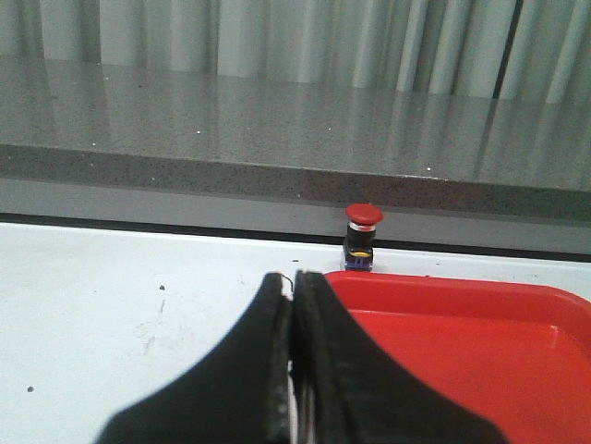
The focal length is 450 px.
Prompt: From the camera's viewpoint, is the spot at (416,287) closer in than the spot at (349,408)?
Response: no

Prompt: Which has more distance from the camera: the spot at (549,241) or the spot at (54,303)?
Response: the spot at (549,241)

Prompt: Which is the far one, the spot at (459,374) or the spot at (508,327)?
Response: the spot at (508,327)

